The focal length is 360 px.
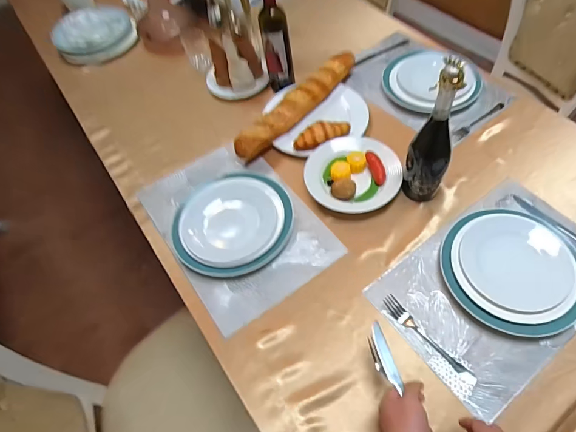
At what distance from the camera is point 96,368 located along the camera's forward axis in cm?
166.3

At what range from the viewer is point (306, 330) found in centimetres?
67.7

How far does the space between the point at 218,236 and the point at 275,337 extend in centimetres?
25.3

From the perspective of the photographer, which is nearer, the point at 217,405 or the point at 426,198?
the point at 426,198

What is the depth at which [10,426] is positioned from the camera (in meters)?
0.677

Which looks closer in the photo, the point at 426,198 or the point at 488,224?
the point at 488,224

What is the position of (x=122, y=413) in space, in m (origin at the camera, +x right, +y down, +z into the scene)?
(-0.424, 0.512, 0.938)

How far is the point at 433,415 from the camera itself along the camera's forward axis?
56.0cm

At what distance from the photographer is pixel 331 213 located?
2.675ft

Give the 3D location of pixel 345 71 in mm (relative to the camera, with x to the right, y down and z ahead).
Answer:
(170, -414, 1041)

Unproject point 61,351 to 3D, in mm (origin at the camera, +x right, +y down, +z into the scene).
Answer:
(-967, 589, 1606)

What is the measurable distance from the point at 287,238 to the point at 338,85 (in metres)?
0.504

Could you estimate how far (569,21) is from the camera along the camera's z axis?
1.160m

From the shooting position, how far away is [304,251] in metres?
0.775

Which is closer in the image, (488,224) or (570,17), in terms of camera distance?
(488,224)

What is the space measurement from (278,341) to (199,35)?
3.372ft

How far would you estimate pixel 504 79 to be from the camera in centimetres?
145.3

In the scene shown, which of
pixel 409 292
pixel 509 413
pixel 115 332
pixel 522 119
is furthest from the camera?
pixel 115 332

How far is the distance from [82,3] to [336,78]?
3.887 feet

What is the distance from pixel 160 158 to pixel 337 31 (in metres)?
0.737

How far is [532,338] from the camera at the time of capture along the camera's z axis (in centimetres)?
60.2

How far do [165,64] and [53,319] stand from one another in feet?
3.952

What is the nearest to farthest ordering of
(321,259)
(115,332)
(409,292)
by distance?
1. (409,292)
2. (321,259)
3. (115,332)
